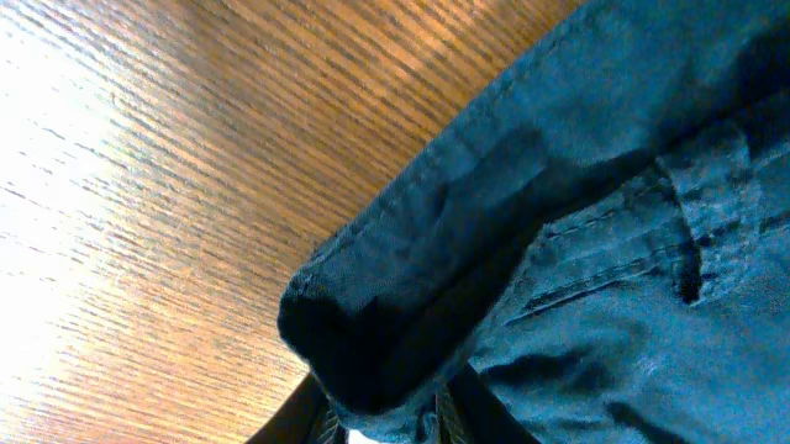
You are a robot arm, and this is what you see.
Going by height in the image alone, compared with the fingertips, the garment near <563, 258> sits higher.
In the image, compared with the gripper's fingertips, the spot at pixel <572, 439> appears lower.
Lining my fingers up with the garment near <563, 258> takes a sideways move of 4 centimetres right.
